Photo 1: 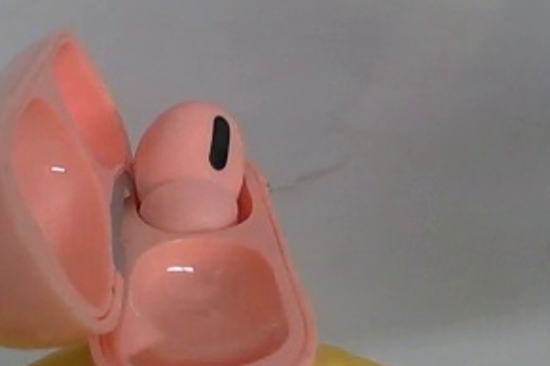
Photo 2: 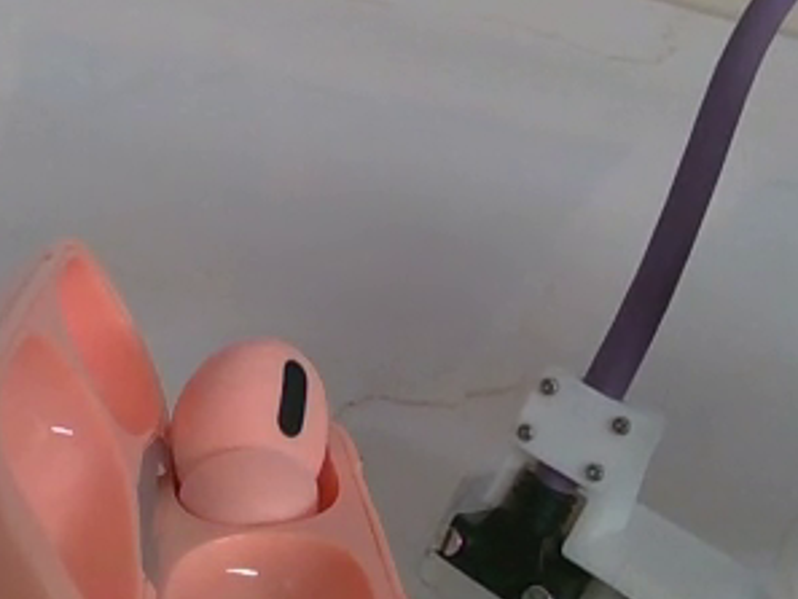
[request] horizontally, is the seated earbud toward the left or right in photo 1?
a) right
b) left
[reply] b)
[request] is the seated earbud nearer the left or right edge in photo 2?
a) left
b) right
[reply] a)
